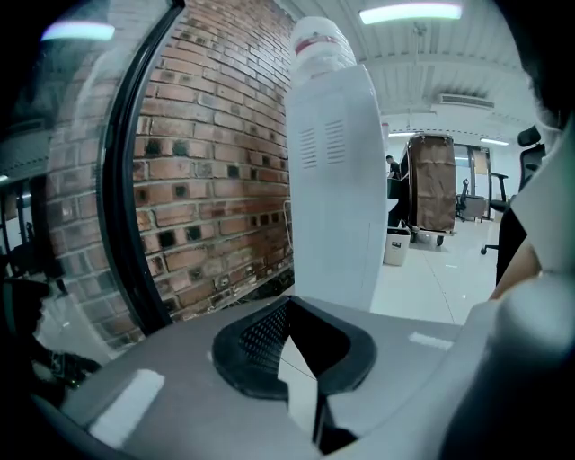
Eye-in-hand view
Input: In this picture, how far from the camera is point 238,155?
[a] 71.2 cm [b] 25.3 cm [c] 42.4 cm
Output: c
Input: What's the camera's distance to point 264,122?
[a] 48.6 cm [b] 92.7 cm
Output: a
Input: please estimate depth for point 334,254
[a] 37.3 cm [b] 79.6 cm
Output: a
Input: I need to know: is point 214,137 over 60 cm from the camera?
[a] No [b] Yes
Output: a
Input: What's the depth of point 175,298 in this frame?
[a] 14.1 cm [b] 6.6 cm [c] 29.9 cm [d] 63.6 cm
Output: c
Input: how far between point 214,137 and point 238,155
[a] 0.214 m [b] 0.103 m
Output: b
